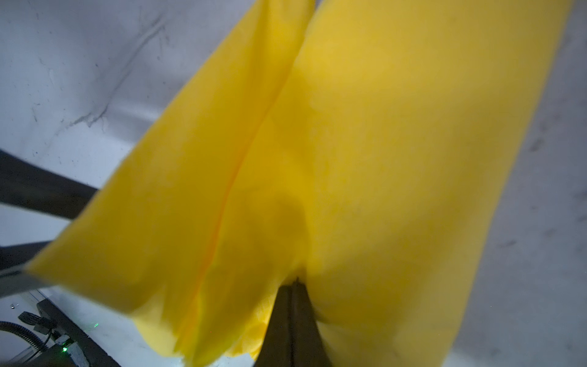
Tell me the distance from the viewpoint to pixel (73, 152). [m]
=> 0.147 meters
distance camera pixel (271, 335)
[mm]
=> 66 millimeters
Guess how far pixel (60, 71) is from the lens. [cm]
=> 12.8 centimeters
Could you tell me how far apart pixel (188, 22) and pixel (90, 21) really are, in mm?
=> 67 millimeters
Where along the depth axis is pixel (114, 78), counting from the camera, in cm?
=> 10.9 centimeters
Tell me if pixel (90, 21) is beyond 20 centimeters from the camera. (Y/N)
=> N
